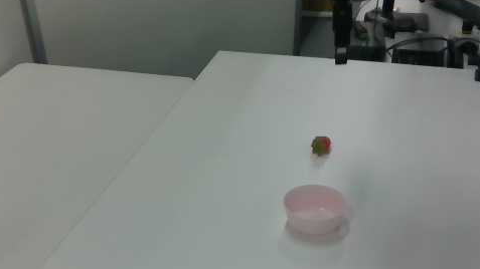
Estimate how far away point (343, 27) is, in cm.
107.4
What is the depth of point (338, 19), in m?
1.070
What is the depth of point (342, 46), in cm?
110.8
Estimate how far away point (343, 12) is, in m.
1.065
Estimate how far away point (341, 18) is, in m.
1.068
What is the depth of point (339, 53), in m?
1.119
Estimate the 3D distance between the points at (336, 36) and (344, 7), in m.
0.054
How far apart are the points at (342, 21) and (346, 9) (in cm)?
3.1
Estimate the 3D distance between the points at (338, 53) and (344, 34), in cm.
10.0
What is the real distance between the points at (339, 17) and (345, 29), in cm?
2.4
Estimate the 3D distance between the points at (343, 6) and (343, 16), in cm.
3.1
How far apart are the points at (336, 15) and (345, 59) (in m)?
0.094
